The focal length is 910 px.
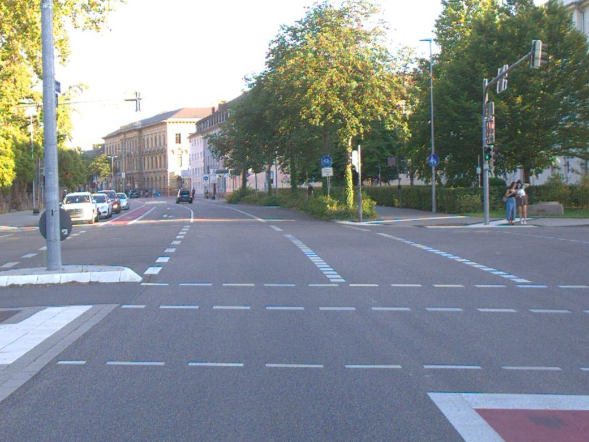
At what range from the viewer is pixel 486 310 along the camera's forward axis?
11966 mm

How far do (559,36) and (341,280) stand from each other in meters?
34.1

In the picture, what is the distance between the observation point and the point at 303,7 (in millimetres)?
49390

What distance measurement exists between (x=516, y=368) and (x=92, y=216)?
139 feet

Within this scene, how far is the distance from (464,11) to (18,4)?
29773 millimetres

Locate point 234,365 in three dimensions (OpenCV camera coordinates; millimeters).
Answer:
(-518, 1188, 7912)

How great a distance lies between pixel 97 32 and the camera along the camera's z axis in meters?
41.7

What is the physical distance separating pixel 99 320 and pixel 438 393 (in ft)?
16.8

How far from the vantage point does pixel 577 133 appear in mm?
46267

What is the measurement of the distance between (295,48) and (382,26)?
5.89 metres

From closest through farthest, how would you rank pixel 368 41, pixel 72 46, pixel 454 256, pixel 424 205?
pixel 454 256 < pixel 72 46 < pixel 368 41 < pixel 424 205

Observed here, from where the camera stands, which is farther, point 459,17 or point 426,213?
point 459,17

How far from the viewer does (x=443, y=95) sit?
48678 mm

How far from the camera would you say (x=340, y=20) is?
139ft

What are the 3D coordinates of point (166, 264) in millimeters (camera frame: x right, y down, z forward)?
(-2697, 859, 19185)

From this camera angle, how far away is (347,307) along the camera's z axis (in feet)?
40.1

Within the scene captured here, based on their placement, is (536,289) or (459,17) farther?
(459,17)

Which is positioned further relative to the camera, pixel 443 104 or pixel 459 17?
pixel 459 17

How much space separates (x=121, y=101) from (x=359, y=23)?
38.8 feet

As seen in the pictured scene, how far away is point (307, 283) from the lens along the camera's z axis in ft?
50.1

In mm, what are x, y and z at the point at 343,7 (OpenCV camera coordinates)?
(2686, -11144, 49719)

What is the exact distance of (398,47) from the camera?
138ft

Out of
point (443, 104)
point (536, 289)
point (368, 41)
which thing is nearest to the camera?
point (536, 289)
